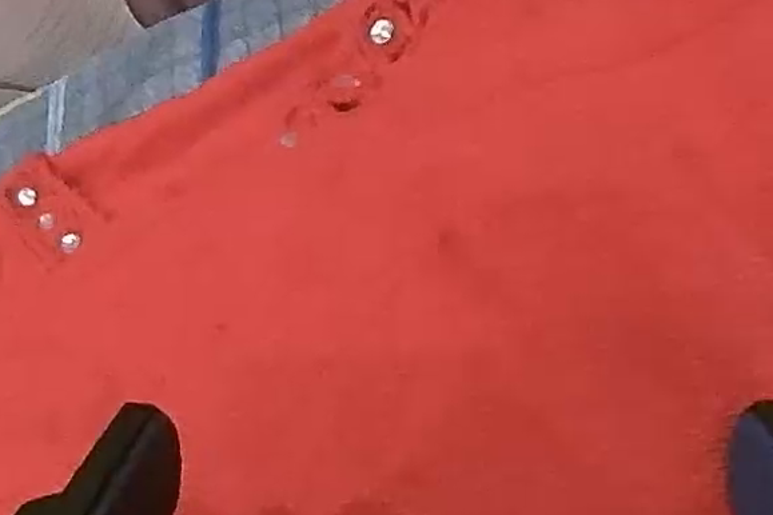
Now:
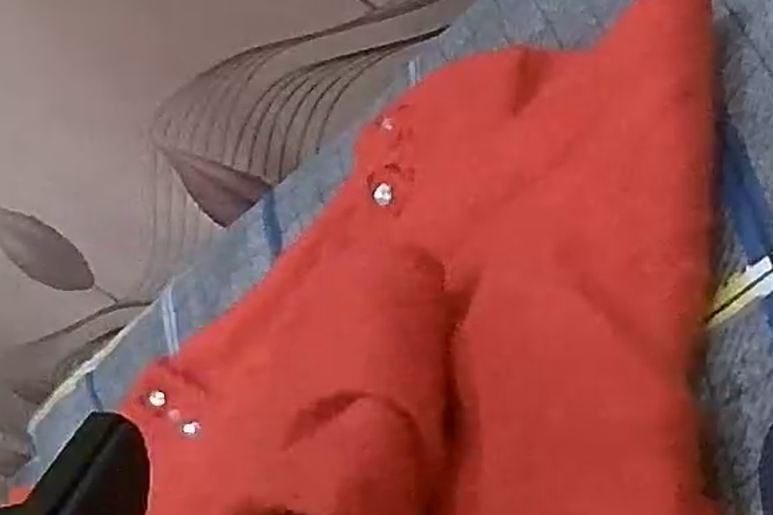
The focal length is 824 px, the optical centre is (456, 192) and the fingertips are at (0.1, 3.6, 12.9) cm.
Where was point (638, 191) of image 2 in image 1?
out of view
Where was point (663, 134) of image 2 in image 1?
out of view
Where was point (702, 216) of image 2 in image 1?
out of view
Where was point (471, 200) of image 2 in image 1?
[517, 67]
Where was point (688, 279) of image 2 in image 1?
out of view
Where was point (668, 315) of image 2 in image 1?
out of view
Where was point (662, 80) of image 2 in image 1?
out of view
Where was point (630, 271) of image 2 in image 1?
[762, 196]
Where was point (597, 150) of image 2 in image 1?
[715, 56]
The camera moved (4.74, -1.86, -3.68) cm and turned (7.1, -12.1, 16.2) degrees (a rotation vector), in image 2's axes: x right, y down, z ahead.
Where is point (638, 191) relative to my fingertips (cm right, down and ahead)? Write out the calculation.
Same point in image 1: out of view, so can't triangulate
Depth ≈ 16.9 cm
Right of the camera = (x - centre x) × depth / focal length = (638 - 456) × 16.9 / 824 = 3.7 cm
Down from the camera = (y - centre y) × depth / focal length = (191 - 192) × 16.9 / 824 = 0.0 cm
From the fingertips = (right, down, depth) - fingertips = (3.7, 0.0, 16.9) - (0.1, 3.6, 12.9) = (3.6, -3.6, 4.0) cm
Between the fingers? no
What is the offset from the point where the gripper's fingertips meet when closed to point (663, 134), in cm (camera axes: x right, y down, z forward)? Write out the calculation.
Same point in image 1: out of view, so can't triangulate
Depth ≈ 17.1 cm
Right of the camera = (x - centre x) × depth / focal length = (663 - 456) × 17.1 / 824 = 4.3 cm
Down from the camera = (y - centre y) × depth / focal length = (134 - 192) × 17.1 / 824 = -1.2 cm
From the fingertips = (right, down, depth) - fingertips = (4.3, -1.2, 17.1) - (0.1, 3.6, 12.9) = (4.2, -4.8, 4.2) cm
Between the fingers? no
